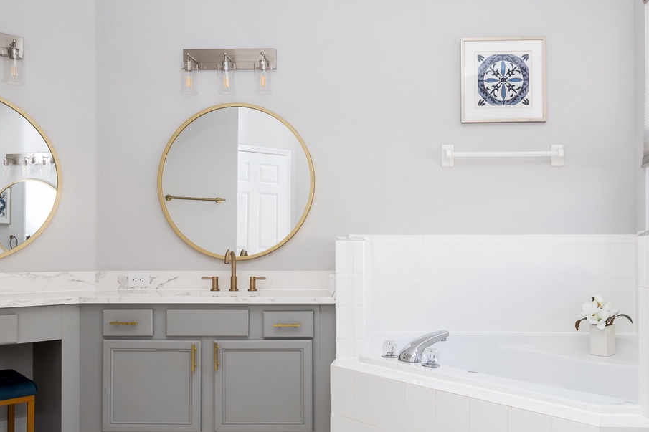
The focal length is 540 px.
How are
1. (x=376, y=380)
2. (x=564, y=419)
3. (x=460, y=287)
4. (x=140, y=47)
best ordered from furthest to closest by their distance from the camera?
(x=140, y=47), (x=460, y=287), (x=376, y=380), (x=564, y=419)

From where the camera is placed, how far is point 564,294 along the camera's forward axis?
266 centimetres

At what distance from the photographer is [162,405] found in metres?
2.75

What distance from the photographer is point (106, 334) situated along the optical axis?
2.82 metres

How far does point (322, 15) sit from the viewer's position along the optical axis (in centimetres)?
312

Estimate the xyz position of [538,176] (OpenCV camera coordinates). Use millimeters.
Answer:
(1157, -209, 2833)

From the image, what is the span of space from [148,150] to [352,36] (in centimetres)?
129

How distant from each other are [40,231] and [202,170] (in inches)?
34.9

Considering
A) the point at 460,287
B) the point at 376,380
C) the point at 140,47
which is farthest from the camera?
the point at 140,47

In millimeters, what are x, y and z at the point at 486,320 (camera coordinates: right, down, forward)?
(851, 548, 2716)

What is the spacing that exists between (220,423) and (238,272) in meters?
0.81

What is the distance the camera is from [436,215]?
2.91m

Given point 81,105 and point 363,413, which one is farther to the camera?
point 81,105

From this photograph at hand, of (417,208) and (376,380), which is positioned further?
(417,208)

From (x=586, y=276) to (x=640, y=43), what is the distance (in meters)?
1.24

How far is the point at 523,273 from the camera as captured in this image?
273 centimetres

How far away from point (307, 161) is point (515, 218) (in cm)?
118

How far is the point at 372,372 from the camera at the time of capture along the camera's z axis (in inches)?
85.5

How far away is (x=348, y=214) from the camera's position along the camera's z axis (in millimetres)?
3010

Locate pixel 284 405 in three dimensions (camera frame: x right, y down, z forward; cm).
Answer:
(-19, 94, 265)

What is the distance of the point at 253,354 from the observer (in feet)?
8.85

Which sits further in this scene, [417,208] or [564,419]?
[417,208]

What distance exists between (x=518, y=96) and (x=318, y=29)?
115cm
